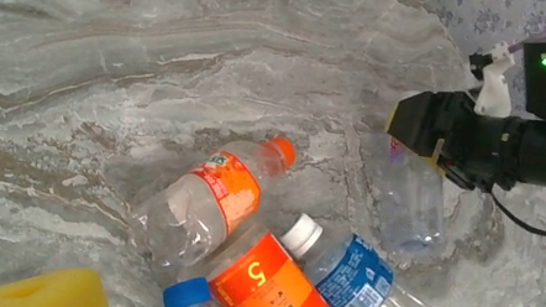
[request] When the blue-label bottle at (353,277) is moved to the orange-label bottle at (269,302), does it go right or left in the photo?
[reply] left
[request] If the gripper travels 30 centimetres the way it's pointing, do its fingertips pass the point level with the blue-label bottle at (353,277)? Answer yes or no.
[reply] yes
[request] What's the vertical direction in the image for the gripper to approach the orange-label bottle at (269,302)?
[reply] down
